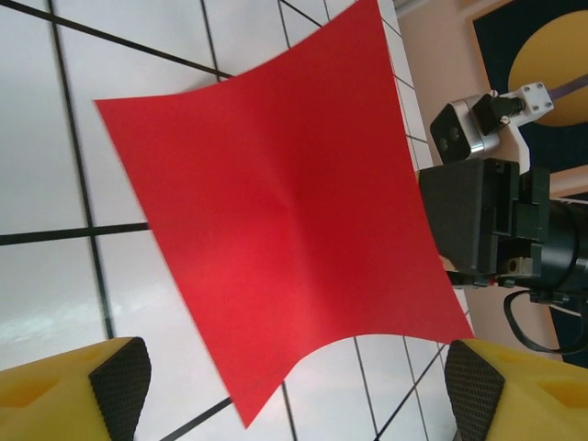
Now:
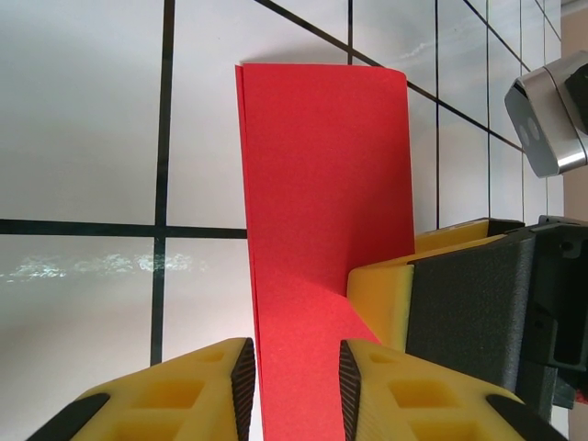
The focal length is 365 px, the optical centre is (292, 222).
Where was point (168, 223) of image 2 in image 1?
[96, 225]
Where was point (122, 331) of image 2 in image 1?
[78, 309]
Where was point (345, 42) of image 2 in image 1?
[212, 66]
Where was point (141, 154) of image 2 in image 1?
[65, 176]
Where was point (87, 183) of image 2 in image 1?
[26, 202]
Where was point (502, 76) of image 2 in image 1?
hidden
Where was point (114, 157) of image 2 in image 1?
[43, 181]
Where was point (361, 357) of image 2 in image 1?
on the gripper
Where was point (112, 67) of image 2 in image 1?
[26, 114]
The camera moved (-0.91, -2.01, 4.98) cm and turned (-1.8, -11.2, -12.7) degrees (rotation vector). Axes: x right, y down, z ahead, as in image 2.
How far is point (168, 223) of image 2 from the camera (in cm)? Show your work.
In image 1: (96, 225)
Lens distortion: small
With the camera's turn undone = (96, 225) rotated by (1.8, 11.2, 12.7) degrees = (184, 181)
Disparity in y = 181 - 223 = -42 px
Pixels from centre = 181 - 222 = -41 px
Depth = (focal length * move down - pixels from centre * move ahead) / disparity = (365 * (-2.01) - (-41) * 4.98) / (-42) = (-733.65 - (-204.18)) / (-42) = -529.47 / (-42) = 12.6 cm
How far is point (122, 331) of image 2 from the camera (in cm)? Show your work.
In image 1: (78, 309)
Lens distortion: small
With the camera's turn undone = (78, 309) rotated by (1.8, 11.2, 12.7) degrees = (154, 253)
Disparity in y = 253 - 331 = -78 px
Pixels from centre = 253 - 222 = 31 px
Depth = (focal length * move down - pixels from centre * move ahead) / disparity = (365 * (-2.01) - 31 * 4.98) / (-78) = (-733.65 - 154.38) / (-78) = -888.03 / (-78) = 11.4 cm
